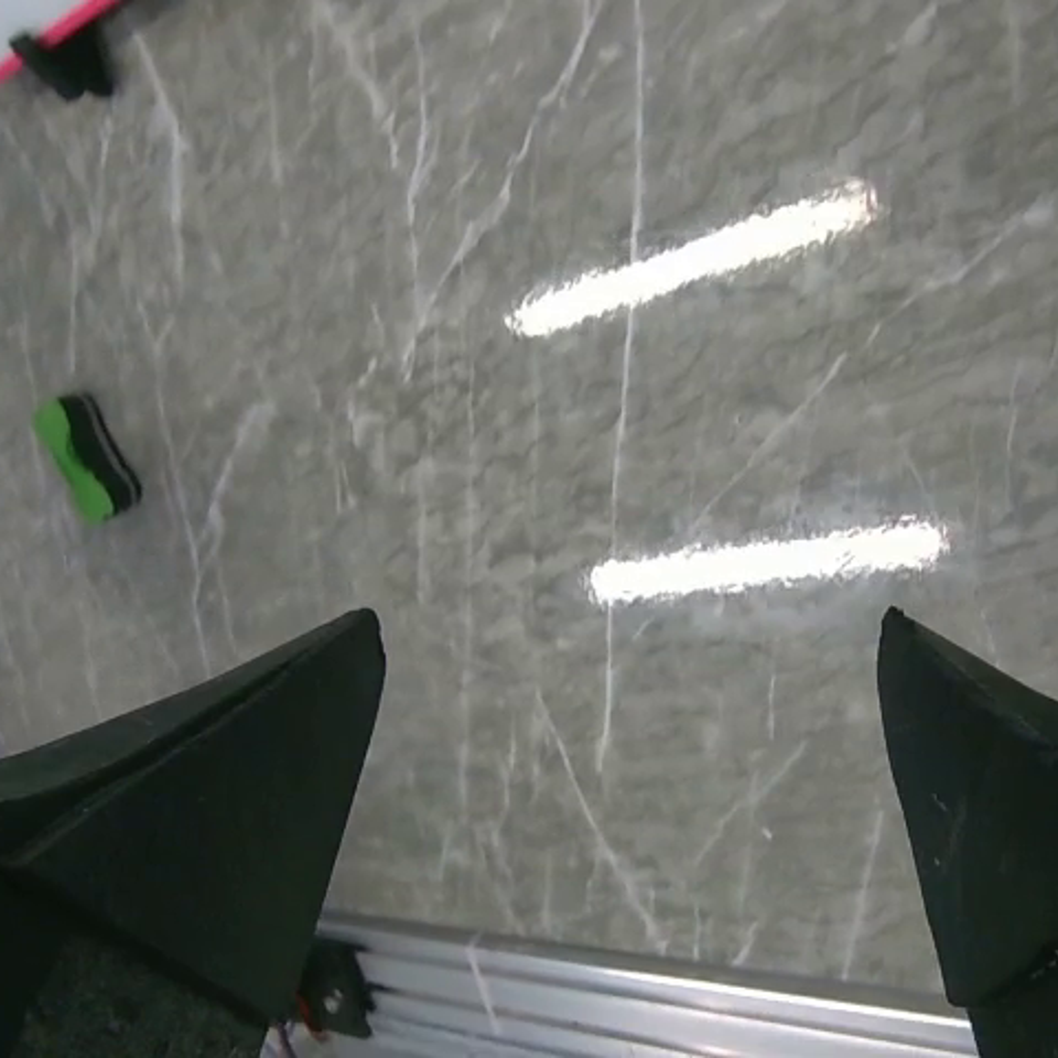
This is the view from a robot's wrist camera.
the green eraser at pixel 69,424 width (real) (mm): 32
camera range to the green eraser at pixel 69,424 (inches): 19
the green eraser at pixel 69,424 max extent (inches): 3
